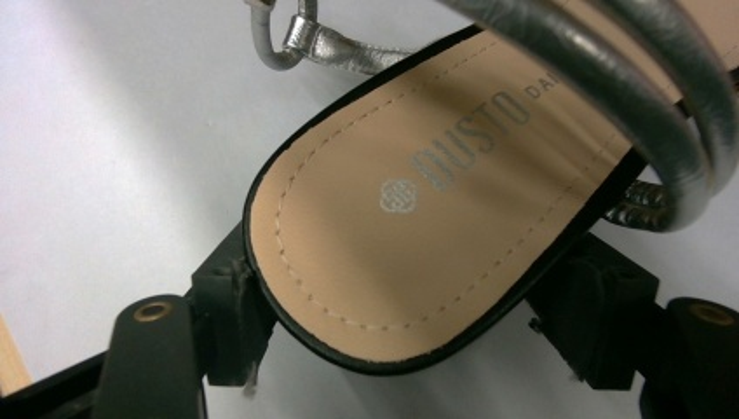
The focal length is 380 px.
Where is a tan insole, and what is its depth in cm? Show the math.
Pixel: (419, 196)
Endpoints: (340, 110), (514, 284)
Span in the image = √((514 - 340)² + (284 - 110)²) = 246 px
Real span ≈ 4.9 cm
Distance = focal length · real span / span in the image = 380 · 4.9 / 246 = 7.6 cm
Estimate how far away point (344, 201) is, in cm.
7.5
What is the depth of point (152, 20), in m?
0.155
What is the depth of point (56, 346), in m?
0.116
